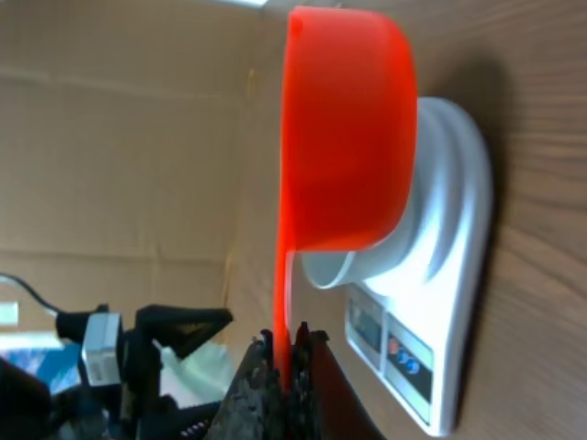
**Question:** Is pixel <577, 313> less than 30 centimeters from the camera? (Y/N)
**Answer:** Y

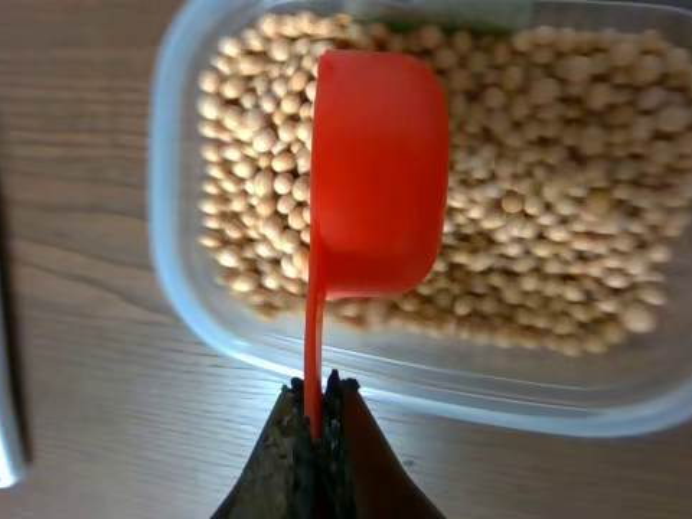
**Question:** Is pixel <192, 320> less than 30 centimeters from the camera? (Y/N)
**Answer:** Y

